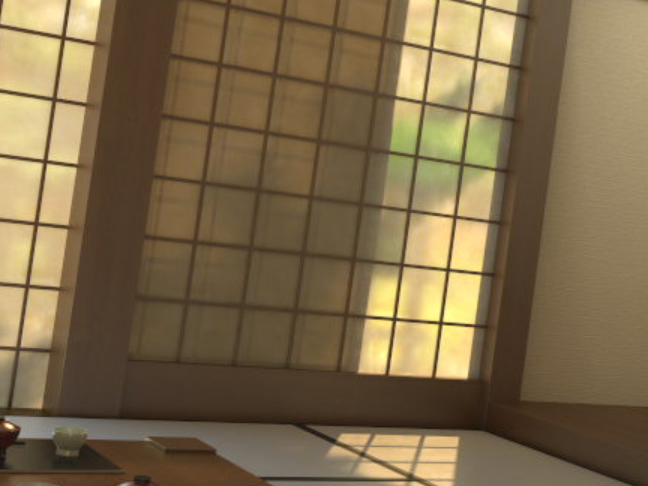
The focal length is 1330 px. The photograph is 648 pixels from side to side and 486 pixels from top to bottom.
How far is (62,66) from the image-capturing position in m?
5.39

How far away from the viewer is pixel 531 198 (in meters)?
6.29

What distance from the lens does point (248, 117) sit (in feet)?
18.6

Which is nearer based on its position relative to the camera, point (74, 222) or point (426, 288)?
point (74, 222)

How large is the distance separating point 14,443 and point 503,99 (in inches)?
148

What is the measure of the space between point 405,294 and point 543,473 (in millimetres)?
1152

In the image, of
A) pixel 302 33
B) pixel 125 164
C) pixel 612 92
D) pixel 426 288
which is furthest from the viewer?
pixel 612 92

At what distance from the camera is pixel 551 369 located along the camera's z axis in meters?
6.54

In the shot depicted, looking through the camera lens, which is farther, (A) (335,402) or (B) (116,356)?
(A) (335,402)

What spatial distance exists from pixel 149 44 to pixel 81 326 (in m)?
1.14

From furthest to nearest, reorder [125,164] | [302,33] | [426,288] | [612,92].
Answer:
[612,92] → [426,288] → [302,33] → [125,164]

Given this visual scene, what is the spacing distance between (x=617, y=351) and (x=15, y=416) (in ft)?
10.1

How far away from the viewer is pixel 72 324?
5.30 metres

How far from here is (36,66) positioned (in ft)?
17.5

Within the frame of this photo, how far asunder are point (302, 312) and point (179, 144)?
0.93 m

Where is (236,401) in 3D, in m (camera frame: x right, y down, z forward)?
(-0.37, 0.66, 5.71)

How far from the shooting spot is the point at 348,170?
5920 millimetres

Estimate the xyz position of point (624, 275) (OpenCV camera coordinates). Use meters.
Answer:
(1.53, 0.17, 6.70)

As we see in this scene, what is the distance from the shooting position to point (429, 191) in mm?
6128

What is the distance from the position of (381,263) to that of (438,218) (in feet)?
1.20

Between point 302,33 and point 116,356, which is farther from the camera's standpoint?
point 302,33

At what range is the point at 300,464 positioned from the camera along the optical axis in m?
4.94

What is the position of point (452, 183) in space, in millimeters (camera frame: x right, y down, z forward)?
(599, -277, 6184)
